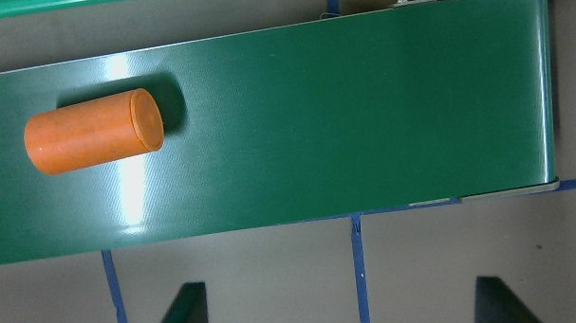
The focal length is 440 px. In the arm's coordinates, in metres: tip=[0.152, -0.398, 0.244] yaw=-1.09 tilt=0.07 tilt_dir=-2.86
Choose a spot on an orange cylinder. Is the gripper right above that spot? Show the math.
Orange cylinder: at (117, 126)
Where the gripper would land: (324, 170)
Error right in the picture ≈ -0.143 m
Error up in the picture ≈ 0.041 m
Picture right, in the arm's axes = (cos(yaw), sin(yaw)) = (cos(-1.09), sin(-1.09)) = (0.462, -0.887)
Picture up, in the arm's axes = (-sin(yaw), cos(yaw)) = (0.887, 0.462)
Move = error right · picture right + error up · picture up = -0.143 · (0.462, -0.887) + 0.041 · (0.887, 0.462) = (-0.030, 0.146) m
Goal = tip + move = (0.152, -0.398) + (-0.030, 0.146) = (0.122, -0.252) m
Distance to move = √((-0.030)² + 0.146²) = 0.149 m
Lined up (within 0.02 m)? 0.149 ≥ 0.02, so no
